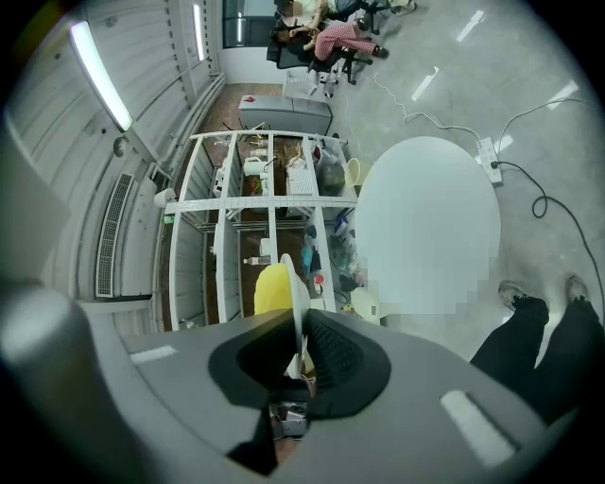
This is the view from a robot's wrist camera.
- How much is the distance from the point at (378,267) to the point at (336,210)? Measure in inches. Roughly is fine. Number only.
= 56
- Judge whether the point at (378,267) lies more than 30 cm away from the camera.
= yes
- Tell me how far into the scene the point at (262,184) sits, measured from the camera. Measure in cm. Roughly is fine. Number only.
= 133
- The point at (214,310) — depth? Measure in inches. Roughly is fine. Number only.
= 55
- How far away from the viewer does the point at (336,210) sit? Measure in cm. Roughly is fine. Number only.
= 179
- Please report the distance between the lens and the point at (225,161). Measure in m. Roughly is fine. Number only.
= 1.26
